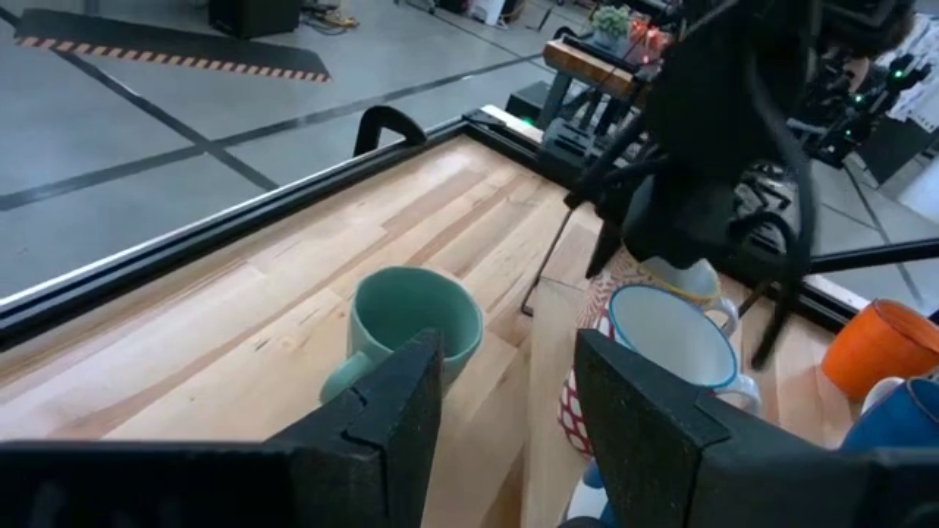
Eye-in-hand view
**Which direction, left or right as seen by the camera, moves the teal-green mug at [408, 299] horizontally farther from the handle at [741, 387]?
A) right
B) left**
B

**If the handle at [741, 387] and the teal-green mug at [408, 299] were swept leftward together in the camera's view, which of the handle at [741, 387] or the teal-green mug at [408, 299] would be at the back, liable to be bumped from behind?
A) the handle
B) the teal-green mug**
A

